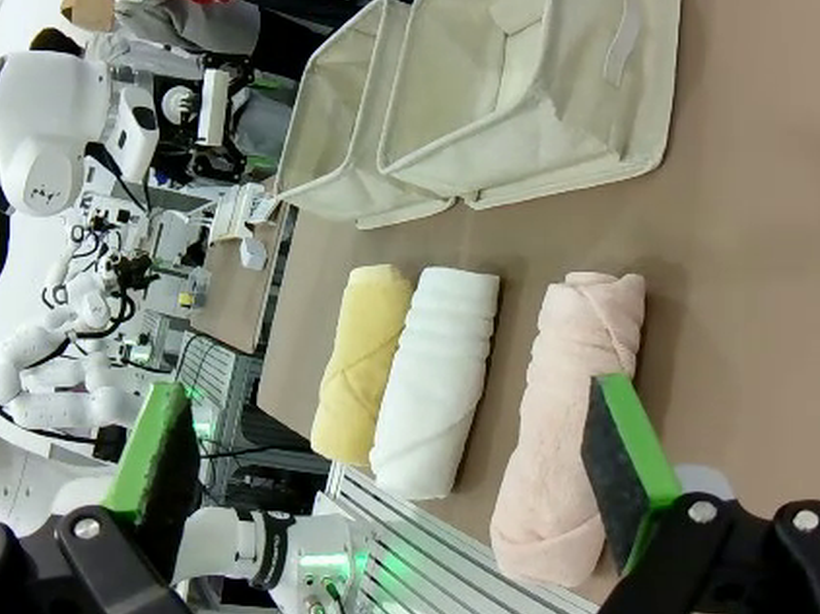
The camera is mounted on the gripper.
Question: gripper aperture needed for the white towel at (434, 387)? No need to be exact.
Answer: Approx. 0.08m.

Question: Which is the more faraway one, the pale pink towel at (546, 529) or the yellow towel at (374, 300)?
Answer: The yellow towel.

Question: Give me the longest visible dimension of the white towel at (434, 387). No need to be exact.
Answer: Approx. 0.21m.

